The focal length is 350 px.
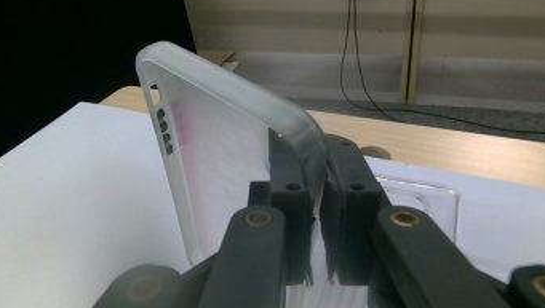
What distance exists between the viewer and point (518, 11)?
117.7 cm

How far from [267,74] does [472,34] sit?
1124mm

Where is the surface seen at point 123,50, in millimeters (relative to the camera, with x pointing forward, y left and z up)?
(1289, 554, 388)

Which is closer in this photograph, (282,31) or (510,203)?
(510,203)

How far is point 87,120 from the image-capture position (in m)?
0.601

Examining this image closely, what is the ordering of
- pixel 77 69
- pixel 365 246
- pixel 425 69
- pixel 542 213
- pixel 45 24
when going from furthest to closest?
pixel 425 69
pixel 77 69
pixel 45 24
pixel 542 213
pixel 365 246

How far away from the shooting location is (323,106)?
5.745 ft

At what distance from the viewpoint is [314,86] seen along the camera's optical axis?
1.886m

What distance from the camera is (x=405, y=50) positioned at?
1.425 metres

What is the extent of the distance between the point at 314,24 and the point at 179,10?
0.563 meters

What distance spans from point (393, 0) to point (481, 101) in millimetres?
636

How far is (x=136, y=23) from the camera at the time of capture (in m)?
1.340

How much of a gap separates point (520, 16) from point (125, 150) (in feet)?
4.494

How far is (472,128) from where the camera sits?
1455 mm

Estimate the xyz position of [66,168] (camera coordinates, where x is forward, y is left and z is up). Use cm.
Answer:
(50.9, 29.9, -2.1)

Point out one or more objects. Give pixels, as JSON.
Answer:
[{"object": "case", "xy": [213, 150]}]

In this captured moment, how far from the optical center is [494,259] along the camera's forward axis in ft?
0.984

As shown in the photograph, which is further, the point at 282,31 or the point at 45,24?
the point at 282,31
